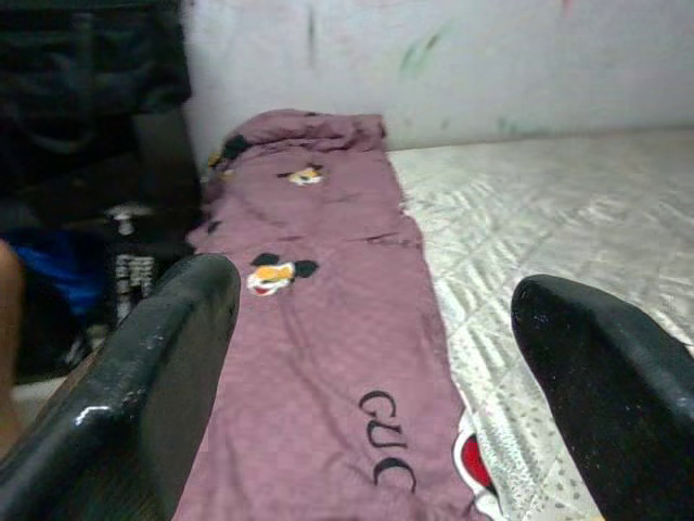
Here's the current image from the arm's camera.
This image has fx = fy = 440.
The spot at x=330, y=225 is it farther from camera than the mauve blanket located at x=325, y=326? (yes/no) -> Yes
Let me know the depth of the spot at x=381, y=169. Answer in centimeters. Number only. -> 113.4
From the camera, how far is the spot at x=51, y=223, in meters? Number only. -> 1.009
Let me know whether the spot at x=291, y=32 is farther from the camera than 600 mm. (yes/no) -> Yes
